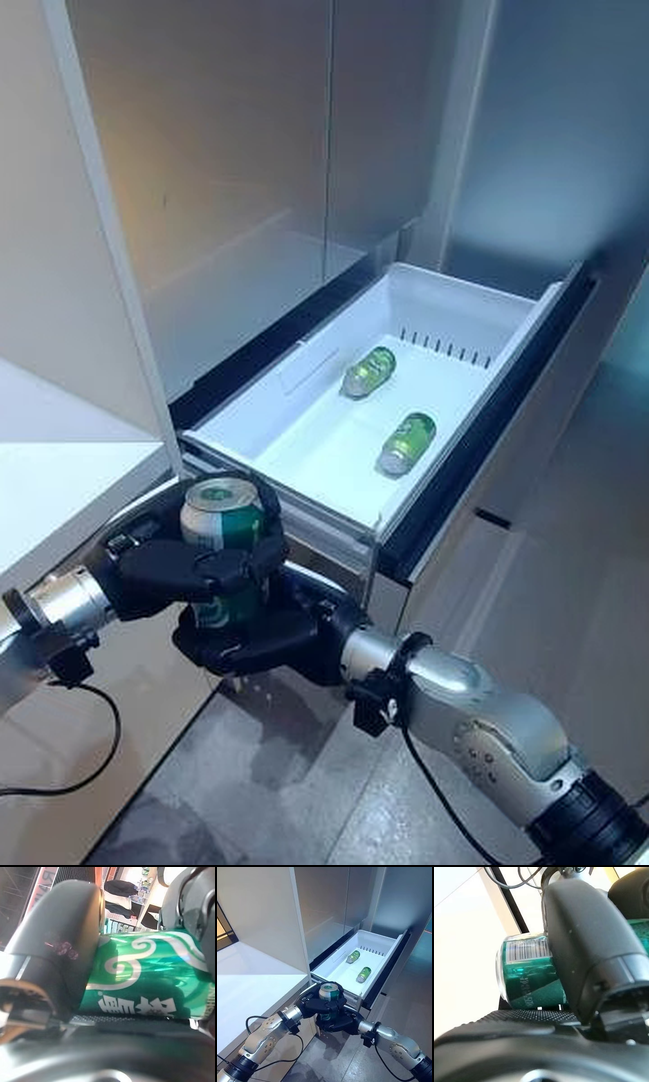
What is the depth value of pixel (159, 973) (cm)? Reply in plain English.
It's roughly 6.6 cm from the lens.
How much distance separates the camera from pixel (163, 983) (cm)? Reply in plain English.
Approximately 6.5 cm.
I want to know how far the can @ (149, 979) is from pixel (51, 934). [cm] Reply in plain English.
My estimate is 4.8 cm.
